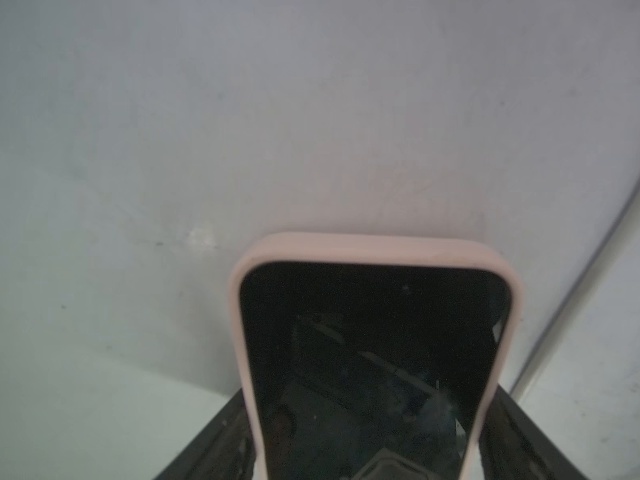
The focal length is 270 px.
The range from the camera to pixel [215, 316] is 87 millimeters.
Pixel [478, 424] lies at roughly 77 millimeters from the camera.
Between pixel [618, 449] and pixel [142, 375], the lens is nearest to pixel [142, 375].
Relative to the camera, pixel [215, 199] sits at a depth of 70 millimeters.
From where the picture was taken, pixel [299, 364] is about 77 millimeters away.
